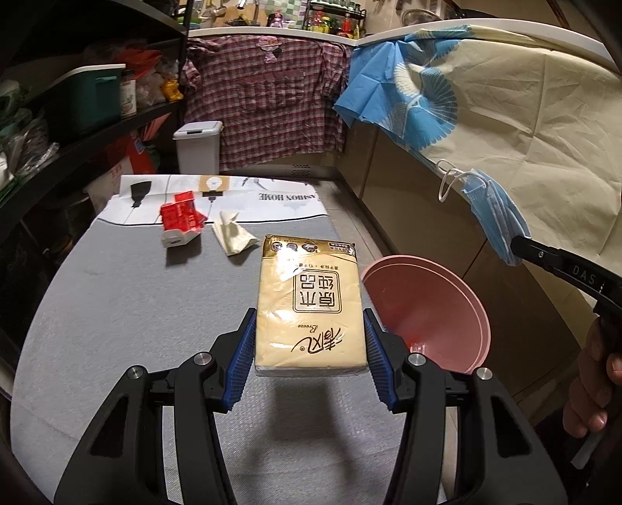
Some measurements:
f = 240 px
**I wonder if pixel (379, 203) is further away from the camera than the beige tissue pack at (311, 307). Return a boolean.**
true

**Which is more close to camera, pixel (300, 136) or pixel (160, 347)?**
pixel (160, 347)

**How far off is the grey bench at (117, 311) from whoever took this picture? No need to be exact.**
21cm

**From the camera's point of view, is pixel (374, 192) or pixel (272, 245) farther away?**
pixel (374, 192)

**How far does the camera sit from pixel (164, 161)? No need to be exact.**
94cm

**Camera-to-pixel (357, 137) range? No need to be exact.**
97cm

**Let me check the distance from the grey bench at (117, 311) to pixel (272, 245). No need to be exact.**
24cm

